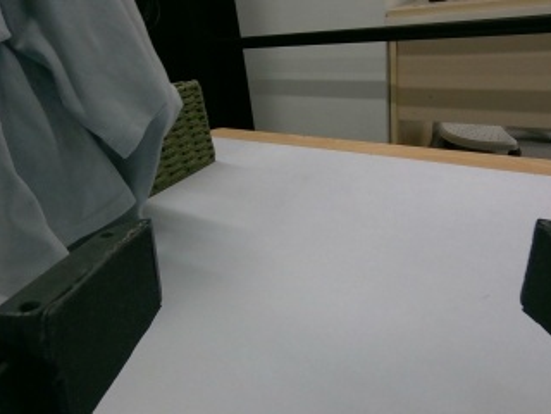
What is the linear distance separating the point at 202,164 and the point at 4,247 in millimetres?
309

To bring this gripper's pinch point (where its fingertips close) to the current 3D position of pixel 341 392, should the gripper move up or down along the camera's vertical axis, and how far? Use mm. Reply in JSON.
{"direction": "down", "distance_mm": 100}

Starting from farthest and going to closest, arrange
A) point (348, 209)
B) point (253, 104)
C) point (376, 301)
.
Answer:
point (253, 104)
point (348, 209)
point (376, 301)

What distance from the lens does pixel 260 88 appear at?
1.85 m

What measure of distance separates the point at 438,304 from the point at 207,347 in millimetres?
163

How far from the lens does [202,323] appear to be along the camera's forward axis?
11.05 inches

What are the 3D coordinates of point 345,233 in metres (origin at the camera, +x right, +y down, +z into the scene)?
(0.067, 0.025, 0.352)

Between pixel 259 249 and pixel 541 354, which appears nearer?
pixel 541 354

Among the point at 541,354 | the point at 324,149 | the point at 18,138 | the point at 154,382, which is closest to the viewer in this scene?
the point at 541,354

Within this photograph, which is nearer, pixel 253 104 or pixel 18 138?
pixel 18 138

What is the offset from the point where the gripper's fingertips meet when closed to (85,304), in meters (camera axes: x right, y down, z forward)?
(-0.051, 0.011, -0.043)

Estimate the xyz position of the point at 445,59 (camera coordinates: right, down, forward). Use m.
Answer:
(0.626, -0.543, 1.327)

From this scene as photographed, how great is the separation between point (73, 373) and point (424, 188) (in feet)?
1.29

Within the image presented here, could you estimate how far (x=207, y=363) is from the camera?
24.8cm

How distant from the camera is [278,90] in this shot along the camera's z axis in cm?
180.2

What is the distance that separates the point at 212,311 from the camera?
0.29 meters

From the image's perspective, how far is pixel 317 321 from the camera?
262mm

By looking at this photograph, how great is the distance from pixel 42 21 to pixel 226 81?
1.41m

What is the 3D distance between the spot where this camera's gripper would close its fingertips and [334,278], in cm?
19.7

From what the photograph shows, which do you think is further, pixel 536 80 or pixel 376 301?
pixel 536 80

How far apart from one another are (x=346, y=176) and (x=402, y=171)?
0.07 m

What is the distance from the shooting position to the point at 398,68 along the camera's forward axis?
145.1 cm

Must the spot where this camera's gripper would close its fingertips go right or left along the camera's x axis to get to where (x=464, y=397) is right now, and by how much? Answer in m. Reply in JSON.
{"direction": "right", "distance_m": 0.084}

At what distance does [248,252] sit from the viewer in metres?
0.35

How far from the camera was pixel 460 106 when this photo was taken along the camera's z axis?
137.4 cm

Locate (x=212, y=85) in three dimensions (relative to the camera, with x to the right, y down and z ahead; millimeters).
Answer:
(-269, -528, 1652)

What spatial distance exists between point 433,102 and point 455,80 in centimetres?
11.9
